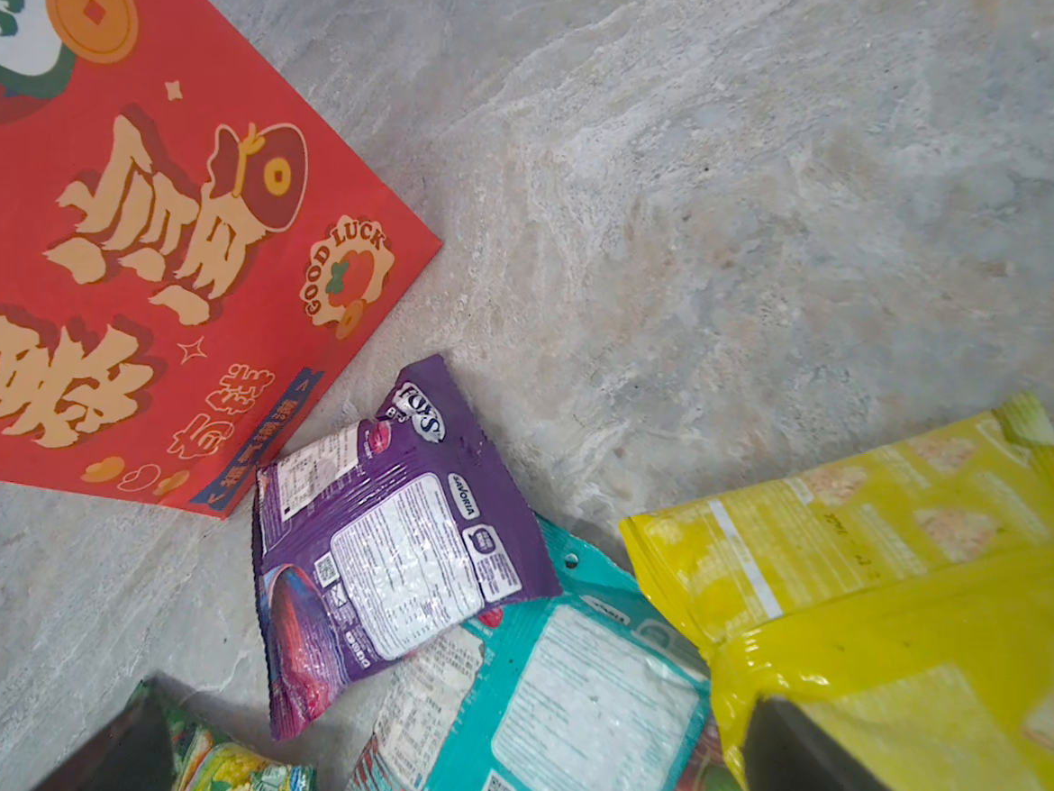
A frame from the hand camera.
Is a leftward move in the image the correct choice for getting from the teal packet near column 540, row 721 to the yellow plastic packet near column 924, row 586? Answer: no
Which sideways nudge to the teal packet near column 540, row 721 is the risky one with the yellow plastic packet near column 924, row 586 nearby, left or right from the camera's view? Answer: right
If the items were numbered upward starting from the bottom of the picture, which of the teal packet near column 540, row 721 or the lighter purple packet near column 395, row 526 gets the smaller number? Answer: the teal packet
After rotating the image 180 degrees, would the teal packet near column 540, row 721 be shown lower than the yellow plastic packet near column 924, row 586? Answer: no
